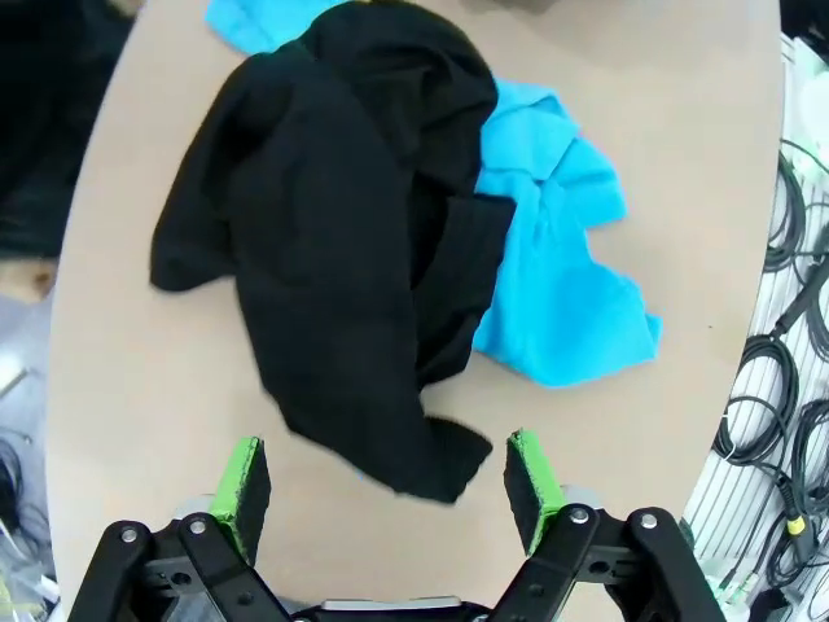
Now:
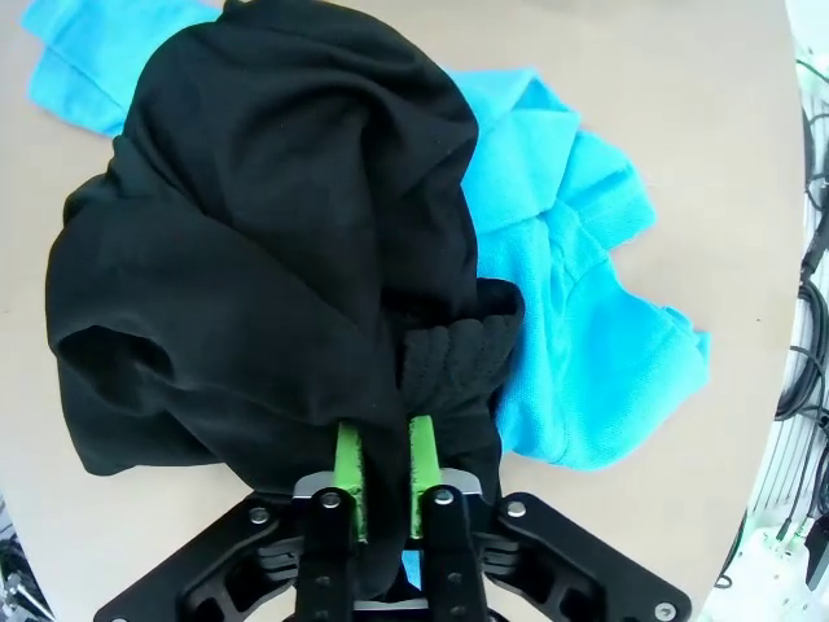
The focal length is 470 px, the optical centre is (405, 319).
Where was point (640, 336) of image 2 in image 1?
[597, 289]
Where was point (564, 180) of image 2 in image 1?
[559, 165]
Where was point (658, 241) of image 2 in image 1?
[628, 235]
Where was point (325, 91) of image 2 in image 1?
[419, 53]
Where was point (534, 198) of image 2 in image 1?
[533, 166]
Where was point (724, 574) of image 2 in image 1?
hidden
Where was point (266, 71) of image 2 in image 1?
[390, 35]
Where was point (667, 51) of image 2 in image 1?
[663, 102]
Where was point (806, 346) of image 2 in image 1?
[773, 404]
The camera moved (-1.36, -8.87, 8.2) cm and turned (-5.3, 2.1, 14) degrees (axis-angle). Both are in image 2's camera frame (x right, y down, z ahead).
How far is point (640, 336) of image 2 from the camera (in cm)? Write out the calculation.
In image 1: (597, 289)
Lens distortion: too large to triangulate
Depth by eye ≈ 22.9 cm
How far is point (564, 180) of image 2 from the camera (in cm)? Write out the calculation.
In image 1: (559, 165)
Lens distortion: too large to triangulate
Depth by eye ≈ 22.0 cm
